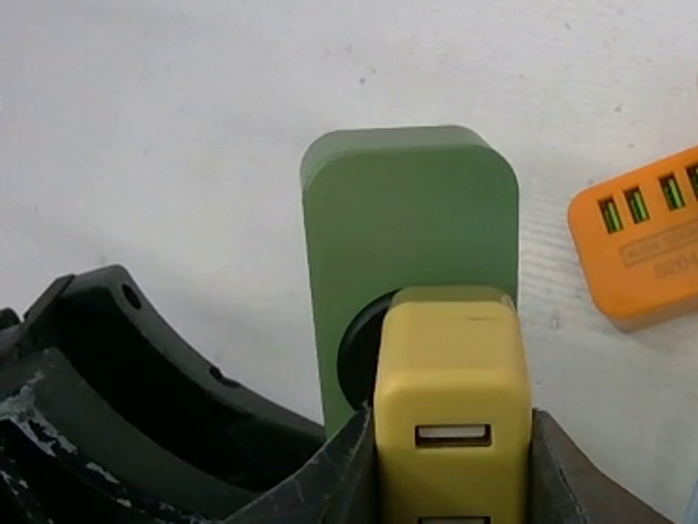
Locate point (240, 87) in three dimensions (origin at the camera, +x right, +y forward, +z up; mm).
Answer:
(-52, 386, 84)

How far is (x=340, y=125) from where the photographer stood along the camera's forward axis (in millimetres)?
351

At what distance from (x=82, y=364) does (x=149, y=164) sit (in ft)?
0.744

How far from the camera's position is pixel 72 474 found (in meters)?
0.138

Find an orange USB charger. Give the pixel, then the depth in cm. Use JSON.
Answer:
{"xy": [653, 236], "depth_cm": 24.1}

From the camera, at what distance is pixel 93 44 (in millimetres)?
445

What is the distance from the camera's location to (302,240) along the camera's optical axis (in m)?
0.348

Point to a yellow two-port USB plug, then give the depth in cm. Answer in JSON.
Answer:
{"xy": [449, 445], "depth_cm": 12.3}

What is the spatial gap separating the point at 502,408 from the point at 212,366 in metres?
0.110

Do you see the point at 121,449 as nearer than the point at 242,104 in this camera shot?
Yes

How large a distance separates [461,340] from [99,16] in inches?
15.02

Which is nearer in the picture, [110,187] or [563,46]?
[563,46]

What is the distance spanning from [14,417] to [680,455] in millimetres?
213

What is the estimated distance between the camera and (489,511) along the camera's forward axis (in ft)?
0.408

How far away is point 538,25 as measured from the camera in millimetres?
313

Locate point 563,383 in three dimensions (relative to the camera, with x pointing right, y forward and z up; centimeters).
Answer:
(8.2, 27.4, -4.6)

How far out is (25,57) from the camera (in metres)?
0.470

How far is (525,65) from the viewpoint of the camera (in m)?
0.312

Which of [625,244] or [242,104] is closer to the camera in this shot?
[625,244]
